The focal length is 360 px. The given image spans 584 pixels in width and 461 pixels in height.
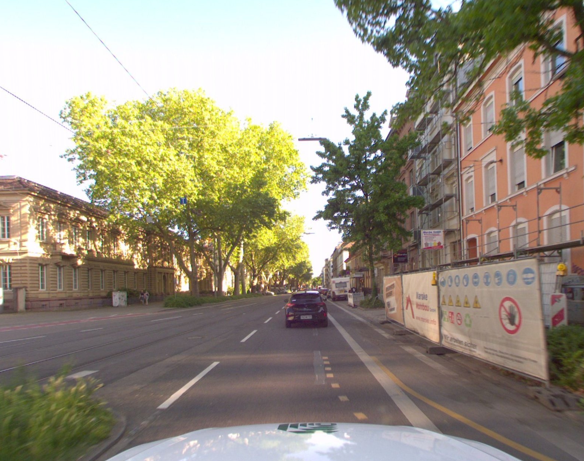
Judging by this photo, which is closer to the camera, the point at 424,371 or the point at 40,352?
the point at 424,371

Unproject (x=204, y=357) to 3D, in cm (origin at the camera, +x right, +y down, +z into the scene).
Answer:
(-201, 291, 805)

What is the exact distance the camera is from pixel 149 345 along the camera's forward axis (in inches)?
417

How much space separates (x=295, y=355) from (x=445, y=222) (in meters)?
18.6

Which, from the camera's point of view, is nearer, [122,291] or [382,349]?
[382,349]

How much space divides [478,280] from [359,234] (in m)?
17.3

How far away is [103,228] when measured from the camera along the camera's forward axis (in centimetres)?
4265

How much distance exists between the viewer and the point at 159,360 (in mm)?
7870

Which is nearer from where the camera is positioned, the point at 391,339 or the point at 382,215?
the point at 391,339

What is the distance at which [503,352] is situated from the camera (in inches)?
226

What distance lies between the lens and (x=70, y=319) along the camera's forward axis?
23.6 metres

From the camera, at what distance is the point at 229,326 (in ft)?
49.7

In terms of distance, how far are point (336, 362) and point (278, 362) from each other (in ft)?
3.96

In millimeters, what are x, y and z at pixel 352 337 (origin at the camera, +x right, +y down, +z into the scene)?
(1923, 3298, 10896)

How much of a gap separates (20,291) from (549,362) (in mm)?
36197

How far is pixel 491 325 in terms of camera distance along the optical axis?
20.0 ft

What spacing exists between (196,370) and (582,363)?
20.4 feet

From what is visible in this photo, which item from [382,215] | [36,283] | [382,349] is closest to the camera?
[382,349]

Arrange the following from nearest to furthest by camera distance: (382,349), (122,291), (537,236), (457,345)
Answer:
(457,345) < (382,349) < (537,236) < (122,291)

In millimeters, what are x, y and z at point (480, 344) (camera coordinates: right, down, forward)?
(3567, 2110, 6454)

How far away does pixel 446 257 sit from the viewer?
23177 mm

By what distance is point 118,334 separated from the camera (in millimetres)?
13220

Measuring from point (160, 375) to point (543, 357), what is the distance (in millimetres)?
6252
